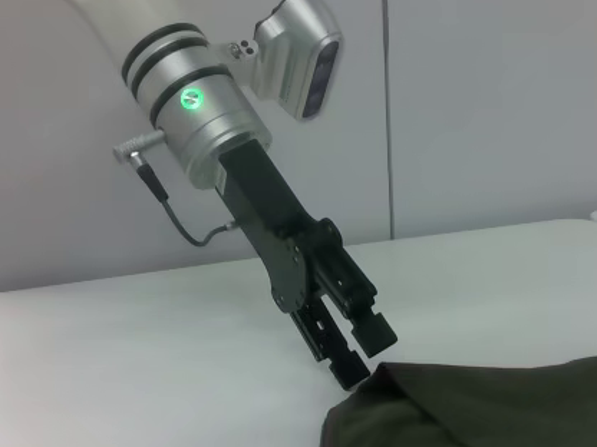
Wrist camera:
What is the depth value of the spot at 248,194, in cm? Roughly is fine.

Roughly 50 centimetres

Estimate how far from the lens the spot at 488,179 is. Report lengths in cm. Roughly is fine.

Roughly 88 centimetres

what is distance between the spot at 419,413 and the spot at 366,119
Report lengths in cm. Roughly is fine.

Roughly 42 centimetres

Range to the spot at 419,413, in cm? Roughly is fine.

Roughly 47 centimetres

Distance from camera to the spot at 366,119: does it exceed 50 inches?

No

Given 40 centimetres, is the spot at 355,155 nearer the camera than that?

No

